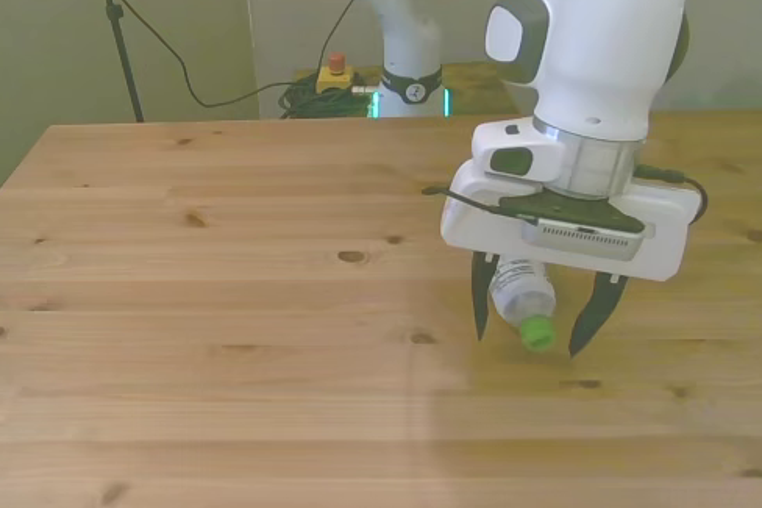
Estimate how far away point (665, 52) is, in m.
0.433
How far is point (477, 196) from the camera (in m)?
0.514
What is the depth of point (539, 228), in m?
0.514
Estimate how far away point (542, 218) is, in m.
0.511
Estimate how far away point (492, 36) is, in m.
0.541
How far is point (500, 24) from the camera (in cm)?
52.6
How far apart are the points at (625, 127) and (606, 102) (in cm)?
2.4
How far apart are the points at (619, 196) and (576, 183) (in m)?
0.050
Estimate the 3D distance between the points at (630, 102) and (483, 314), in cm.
23.1
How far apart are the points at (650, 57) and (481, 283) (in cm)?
23.6
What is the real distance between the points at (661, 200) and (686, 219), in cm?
2.5
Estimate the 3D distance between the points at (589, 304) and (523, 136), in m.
0.170
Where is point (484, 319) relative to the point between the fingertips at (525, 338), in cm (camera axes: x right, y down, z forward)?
-4.1, -2.0, -1.1
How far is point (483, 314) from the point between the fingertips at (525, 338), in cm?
5.1
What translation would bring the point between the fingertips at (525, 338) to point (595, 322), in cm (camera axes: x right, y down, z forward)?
5.2, -2.3, -3.2
